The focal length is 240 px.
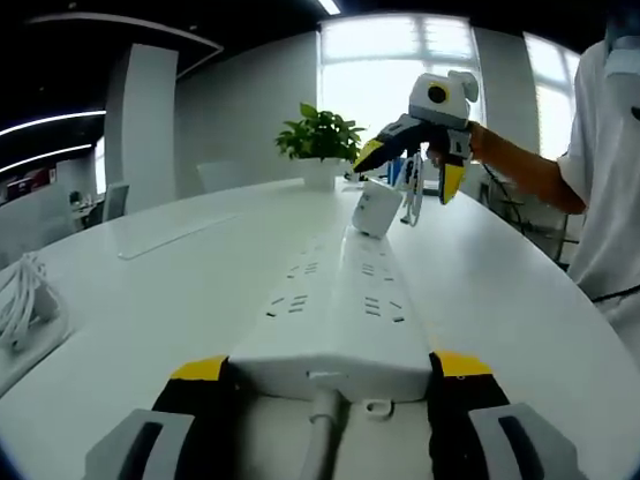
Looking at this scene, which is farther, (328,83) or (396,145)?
(328,83)

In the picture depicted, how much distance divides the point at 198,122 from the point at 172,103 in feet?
2.309

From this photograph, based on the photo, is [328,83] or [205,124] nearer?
[328,83]

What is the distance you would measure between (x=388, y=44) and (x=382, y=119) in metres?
0.888

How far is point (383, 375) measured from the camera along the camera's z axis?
0.079 meters

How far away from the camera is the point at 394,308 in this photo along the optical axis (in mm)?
120

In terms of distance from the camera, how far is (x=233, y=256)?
0.276 m

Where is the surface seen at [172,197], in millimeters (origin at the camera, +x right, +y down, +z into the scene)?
(-1685, -487, 2397)

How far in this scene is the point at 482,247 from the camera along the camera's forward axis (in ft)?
0.911

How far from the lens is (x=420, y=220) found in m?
0.415

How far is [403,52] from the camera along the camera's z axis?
183.4 cm

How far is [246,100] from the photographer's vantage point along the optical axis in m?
2.491

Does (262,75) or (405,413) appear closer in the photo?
(405,413)

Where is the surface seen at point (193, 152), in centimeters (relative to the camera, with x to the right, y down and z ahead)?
(-177.7, -122.4, 293.8)

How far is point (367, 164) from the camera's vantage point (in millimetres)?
251

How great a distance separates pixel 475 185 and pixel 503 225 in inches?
78.48

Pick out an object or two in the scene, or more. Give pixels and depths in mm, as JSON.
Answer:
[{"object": "power strip", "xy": [343, 302], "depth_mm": 115}, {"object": "white table", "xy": [152, 302], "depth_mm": 174}, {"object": "charger", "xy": [377, 208], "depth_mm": 236}, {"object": "plant", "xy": [321, 139], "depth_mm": 876}]

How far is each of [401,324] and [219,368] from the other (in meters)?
0.084
